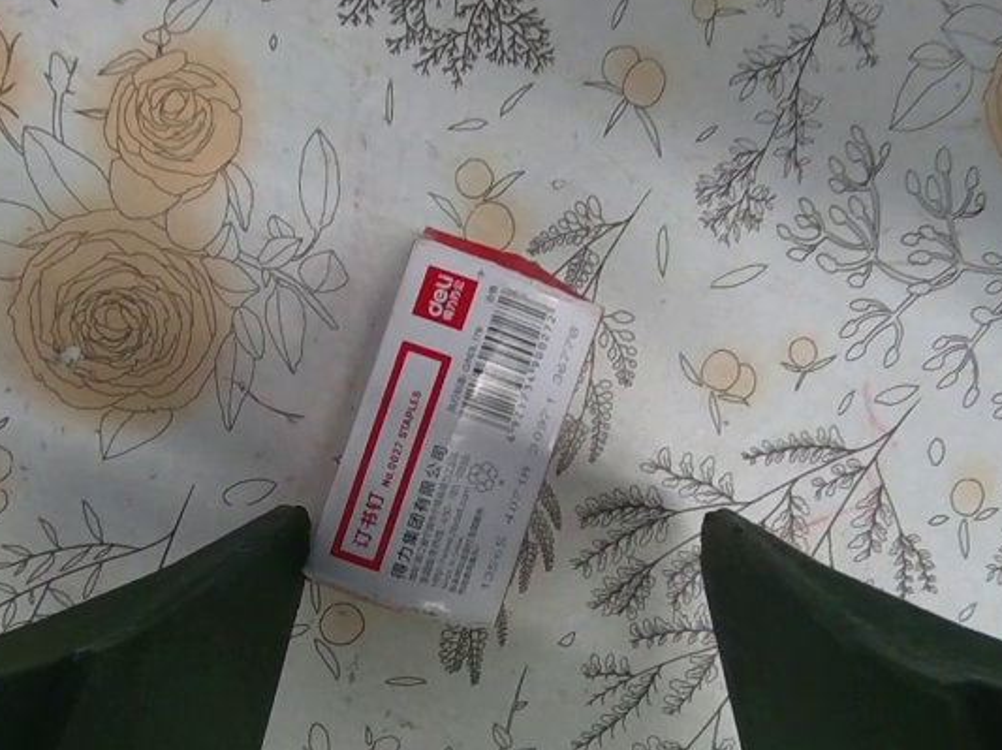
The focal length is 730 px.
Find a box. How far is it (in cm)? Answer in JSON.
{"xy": [484, 350], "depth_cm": 14.1}
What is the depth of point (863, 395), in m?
0.17
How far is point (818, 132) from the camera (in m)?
0.17
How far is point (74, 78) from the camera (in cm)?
14.3
